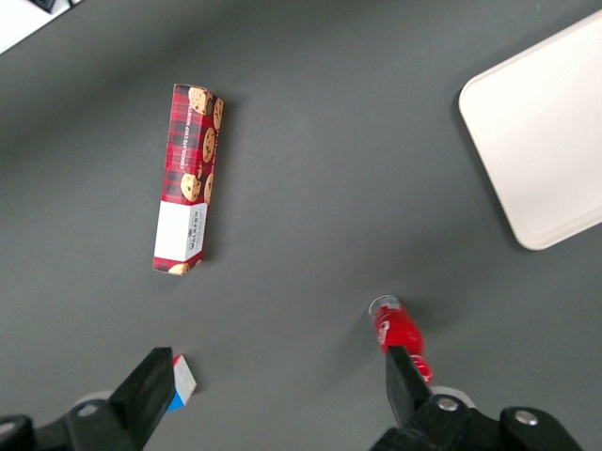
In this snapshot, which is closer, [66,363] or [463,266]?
[463,266]

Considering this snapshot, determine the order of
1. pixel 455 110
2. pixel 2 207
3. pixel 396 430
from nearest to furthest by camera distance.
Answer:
pixel 396 430 → pixel 455 110 → pixel 2 207

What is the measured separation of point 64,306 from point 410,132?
23.08 inches

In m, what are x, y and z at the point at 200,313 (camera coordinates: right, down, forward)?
(-0.159, 0.128, 0.561)

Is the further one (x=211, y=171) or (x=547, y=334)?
(x=547, y=334)

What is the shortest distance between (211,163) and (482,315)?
45.9 cm

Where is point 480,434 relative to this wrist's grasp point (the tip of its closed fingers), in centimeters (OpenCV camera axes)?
(5.9, 0.2, -6.6)

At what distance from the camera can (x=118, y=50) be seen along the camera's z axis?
50.8 centimetres

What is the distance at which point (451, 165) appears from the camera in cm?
52.1

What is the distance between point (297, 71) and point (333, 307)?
34.7cm

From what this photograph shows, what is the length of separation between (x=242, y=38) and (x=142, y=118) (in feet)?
0.596

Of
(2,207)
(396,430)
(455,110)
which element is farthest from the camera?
(2,207)

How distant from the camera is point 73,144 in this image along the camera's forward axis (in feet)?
1.732

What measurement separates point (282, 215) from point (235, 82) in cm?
20.0

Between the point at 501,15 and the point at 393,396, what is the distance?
55.4 centimetres

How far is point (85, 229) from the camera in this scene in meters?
0.546

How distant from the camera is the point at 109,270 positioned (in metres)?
0.554

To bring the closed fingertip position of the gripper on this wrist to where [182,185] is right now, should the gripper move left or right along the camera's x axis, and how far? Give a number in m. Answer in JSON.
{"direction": "left", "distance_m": 0.138}

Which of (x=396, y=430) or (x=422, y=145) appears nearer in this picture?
(x=396, y=430)

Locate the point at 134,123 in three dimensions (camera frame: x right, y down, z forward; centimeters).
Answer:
(-24.3, -15.4, 52.2)

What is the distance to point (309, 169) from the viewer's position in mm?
527

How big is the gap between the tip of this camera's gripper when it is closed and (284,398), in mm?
467

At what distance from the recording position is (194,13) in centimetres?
50.0

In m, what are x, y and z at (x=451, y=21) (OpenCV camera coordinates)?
(0.202, -0.286, 0.494)

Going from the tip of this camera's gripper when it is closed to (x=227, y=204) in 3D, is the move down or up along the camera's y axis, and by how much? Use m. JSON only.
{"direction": "up", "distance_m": 0.091}

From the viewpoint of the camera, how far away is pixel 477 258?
539 millimetres

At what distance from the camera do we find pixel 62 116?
523 millimetres
